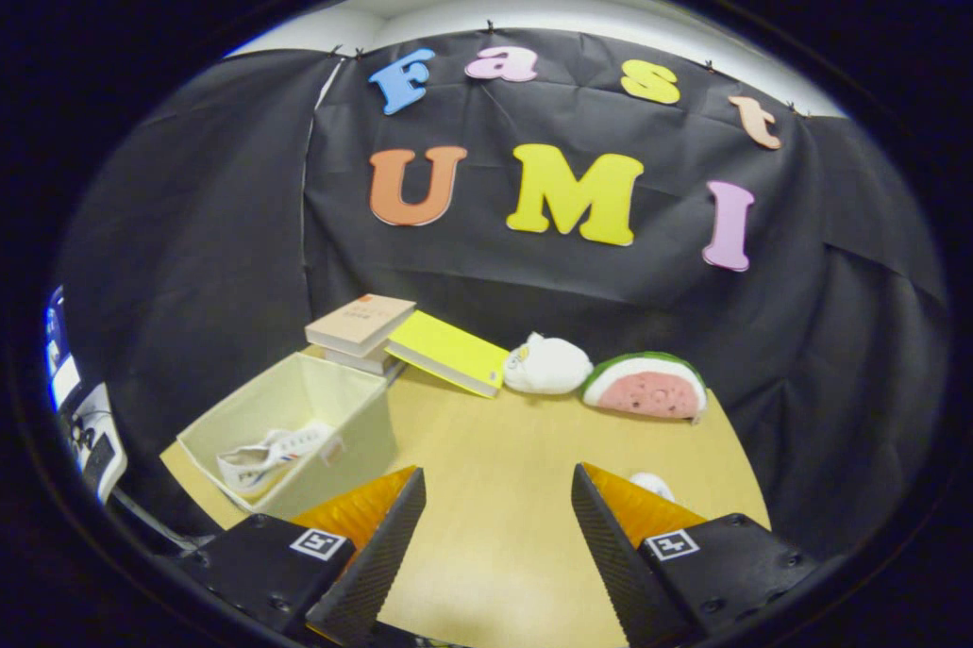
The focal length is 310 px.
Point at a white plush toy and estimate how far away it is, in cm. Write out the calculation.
Pixel: (547, 364)
Edges: (507, 357), (587, 376)
Size in pixels = √((587 − 507)² + (376 − 357)²) = 82 px
True size ≈ 18.5 cm
Distance = focal length × true size / size in pixels = 310 × 18.5 / 82 = 69.9 cm
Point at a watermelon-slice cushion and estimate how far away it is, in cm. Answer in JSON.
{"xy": [647, 385], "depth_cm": 59.5}
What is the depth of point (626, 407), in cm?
61.5
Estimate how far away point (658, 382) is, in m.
0.587
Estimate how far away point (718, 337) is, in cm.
81.2
